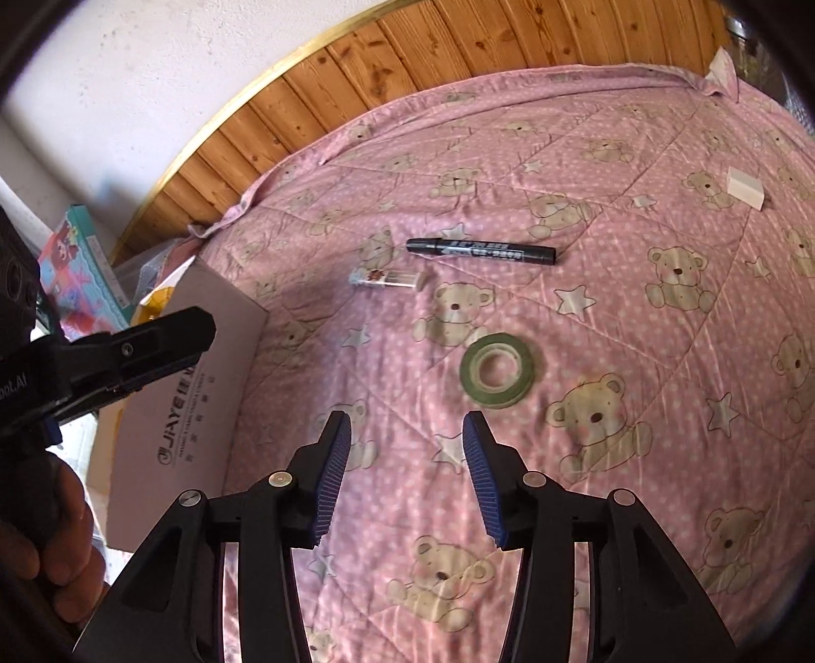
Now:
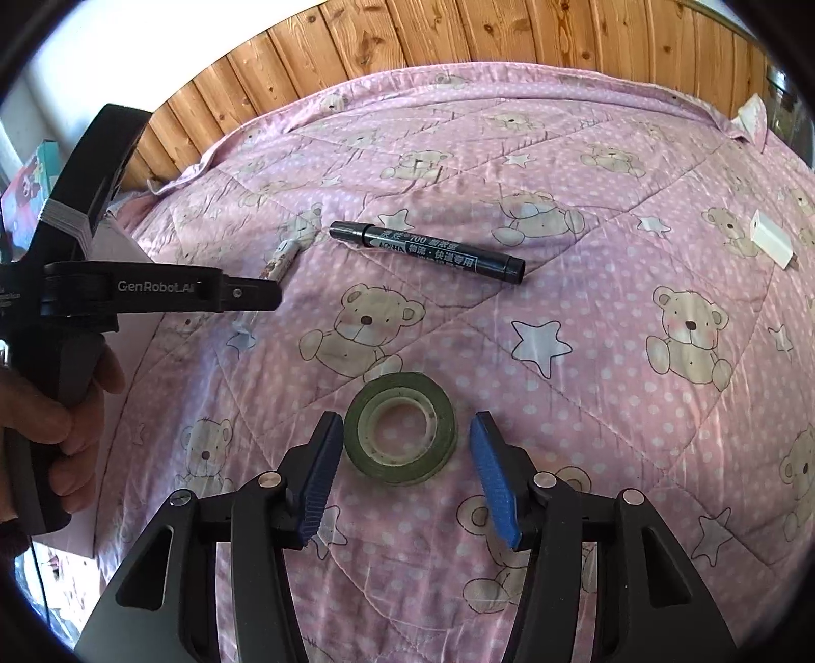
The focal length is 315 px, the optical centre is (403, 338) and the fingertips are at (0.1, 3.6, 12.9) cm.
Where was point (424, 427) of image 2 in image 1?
[512, 366]
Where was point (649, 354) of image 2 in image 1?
[649, 296]
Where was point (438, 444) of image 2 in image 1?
[524, 374]
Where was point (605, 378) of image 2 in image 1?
[621, 316]
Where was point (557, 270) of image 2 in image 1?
[578, 250]
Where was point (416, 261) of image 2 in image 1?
[479, 260]
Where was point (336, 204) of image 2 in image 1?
[403, 225]
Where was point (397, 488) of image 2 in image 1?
[503, 409]
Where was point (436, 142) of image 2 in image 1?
[465, 159]
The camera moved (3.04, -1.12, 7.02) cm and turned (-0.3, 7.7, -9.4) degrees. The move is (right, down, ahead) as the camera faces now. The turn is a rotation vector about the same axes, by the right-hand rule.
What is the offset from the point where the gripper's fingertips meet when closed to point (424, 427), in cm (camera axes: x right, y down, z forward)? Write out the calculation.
Same point in image 1: (512, 366)
Lens distortion: small
With the camera's turn undone = (512, 366) rotated by (0.3, -7.7, 9.4) degrees = (461, 377)
Shift in y = 377 - 427 = -50 px
Pixels from centre = 377 - 338 = 39 px
Depth = (focal length · move down - pixels from centre · move ahead) / shift = (315 · (-1.12) - 39 · 7.02) / (-50) = (-352.8 - 273.78) / (-50) = -626.58 / (-50) = 12.5 cm
Right of the camera ≈ 0.9 cm
Down from the camera ≈ 3.7 cm
From the fingertips = (right, down, depth) - fingertips = (0.9, 3.7, 12.5) - (0.1, 3.6, 12.9) = (0.8, 0.1, -0.4) cm
Between the fingers? yes
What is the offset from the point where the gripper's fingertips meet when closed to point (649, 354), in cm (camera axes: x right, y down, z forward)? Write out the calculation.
Same point in image 1: (649, 296)
Lens distortion: too large to triangulate
Depth by eye ≈ 11.1 cm
Right of the camera ≈ 11.3 cm
Down from the camera ≈ 0.7 cm
From the fingertips = (right, down, depth) - fingertips = (11.3, 0.7, 11.1) - (0.1, 3.6, 12.9) = (11.2, -2.9, -1.8) cm
Between the fingers? no
